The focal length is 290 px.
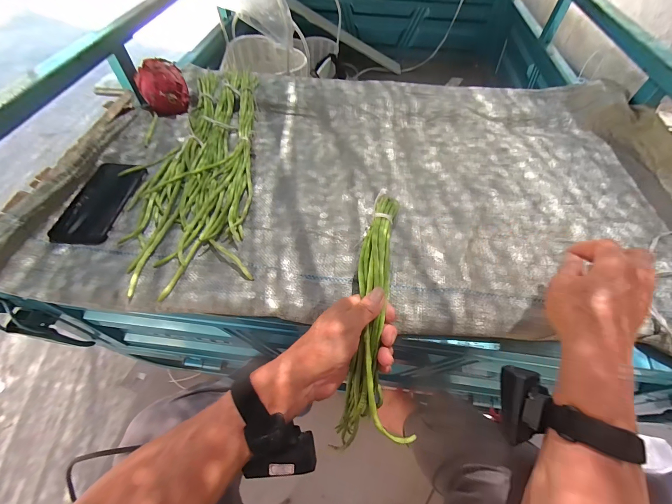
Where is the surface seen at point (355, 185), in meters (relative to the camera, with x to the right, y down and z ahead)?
(0.035, -0.120, 0.527)

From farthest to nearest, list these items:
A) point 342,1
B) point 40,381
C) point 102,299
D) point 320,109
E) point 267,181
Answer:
1. point 342,1
2. point 40,381
3. point 320,109
4. point 267,181
5. point 102,299

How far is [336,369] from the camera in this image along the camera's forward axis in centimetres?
28.2

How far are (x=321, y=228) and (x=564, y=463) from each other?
1.237 feet

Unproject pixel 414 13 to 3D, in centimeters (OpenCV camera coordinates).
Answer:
(35.5, -108.0, 132.6)

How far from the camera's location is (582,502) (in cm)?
23.2

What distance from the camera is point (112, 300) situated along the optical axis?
384 mm

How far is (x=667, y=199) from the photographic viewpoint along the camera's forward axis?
0.514m

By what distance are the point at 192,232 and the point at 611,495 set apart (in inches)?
20.93

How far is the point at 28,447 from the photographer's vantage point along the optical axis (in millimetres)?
936

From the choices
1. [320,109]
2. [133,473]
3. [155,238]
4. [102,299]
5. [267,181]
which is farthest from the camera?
[320,109]

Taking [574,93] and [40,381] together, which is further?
[40,381]

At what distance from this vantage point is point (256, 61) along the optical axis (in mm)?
1122

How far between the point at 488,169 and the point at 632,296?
344 mm

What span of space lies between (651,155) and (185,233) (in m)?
0.850

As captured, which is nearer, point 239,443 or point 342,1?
point 239,443

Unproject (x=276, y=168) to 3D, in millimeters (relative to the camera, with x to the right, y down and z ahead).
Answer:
(-113, -159, 558)

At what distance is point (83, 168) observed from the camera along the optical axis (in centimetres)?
50.0

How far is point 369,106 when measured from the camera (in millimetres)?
671

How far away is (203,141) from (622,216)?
30.09 inches

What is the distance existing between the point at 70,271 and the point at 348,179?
0.440 meters

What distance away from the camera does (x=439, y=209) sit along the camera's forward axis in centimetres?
50.2

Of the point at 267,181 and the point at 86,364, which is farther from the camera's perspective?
the point at 86,364
